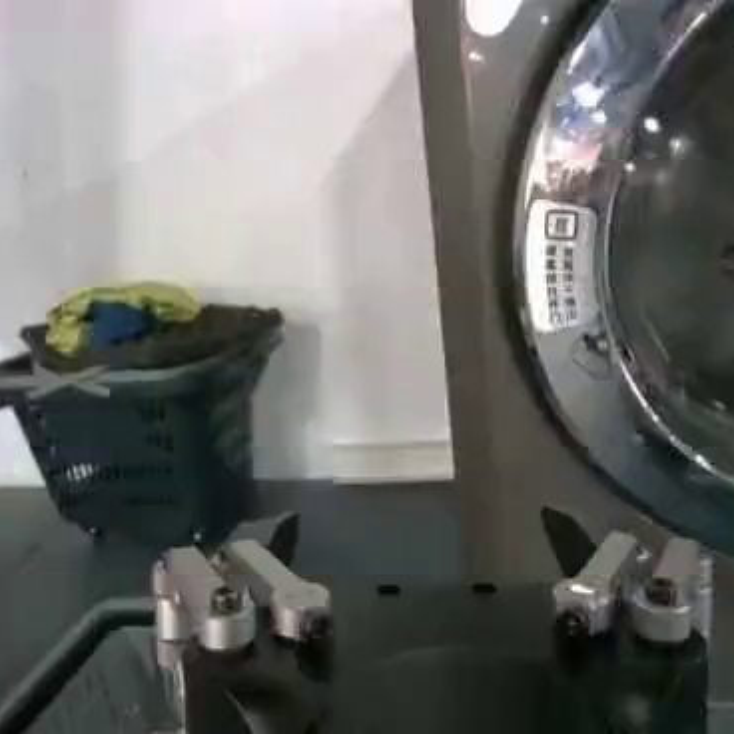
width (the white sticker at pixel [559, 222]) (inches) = 2.1
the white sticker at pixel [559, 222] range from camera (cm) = 51.1
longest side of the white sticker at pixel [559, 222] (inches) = 3.8
